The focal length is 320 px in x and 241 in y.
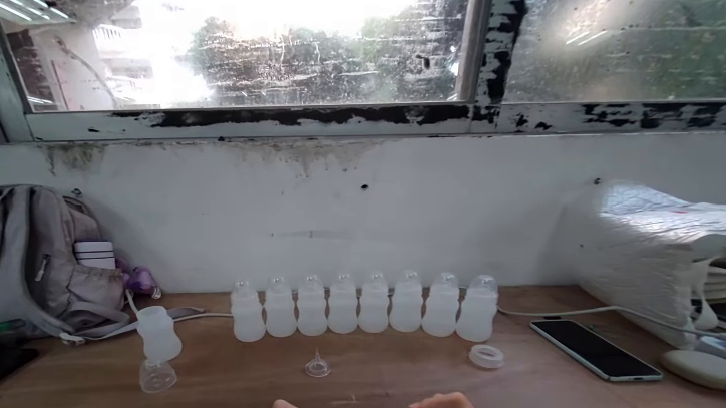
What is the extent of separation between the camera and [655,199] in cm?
65.9

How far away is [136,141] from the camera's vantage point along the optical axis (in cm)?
58.7

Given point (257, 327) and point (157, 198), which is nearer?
point (257, 327)

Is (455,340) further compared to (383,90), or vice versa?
(383,90)

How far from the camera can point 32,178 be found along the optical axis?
1.782 feet

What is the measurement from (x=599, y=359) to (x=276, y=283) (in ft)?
1.615

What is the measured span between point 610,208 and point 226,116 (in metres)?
0.723

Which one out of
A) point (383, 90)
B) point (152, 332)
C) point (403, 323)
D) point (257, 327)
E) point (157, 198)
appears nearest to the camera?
point (152, 332)

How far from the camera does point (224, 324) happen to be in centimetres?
49.9

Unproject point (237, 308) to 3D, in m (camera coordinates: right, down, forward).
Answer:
(-0.195, 0.216, 0.444)

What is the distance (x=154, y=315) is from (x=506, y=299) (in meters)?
0.681

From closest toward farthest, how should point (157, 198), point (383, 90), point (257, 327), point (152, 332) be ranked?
point (152, 332)
point (257, 327)
point (157, 198)
point (383, 90)

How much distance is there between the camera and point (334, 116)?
2.169 feet

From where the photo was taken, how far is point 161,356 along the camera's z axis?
349 mm

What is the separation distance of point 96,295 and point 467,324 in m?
0.655

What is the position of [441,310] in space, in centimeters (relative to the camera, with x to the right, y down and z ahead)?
(12.5, 22.8, 50.4)

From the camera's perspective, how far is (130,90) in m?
7.587

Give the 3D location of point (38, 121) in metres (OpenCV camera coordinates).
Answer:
(-0.629, -0.214, 0.576)

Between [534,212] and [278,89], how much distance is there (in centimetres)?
60.9

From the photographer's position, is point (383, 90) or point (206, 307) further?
point (383, 90)

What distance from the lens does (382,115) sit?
0.677 m

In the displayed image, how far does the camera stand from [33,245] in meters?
0.479

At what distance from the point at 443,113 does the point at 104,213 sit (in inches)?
28.53
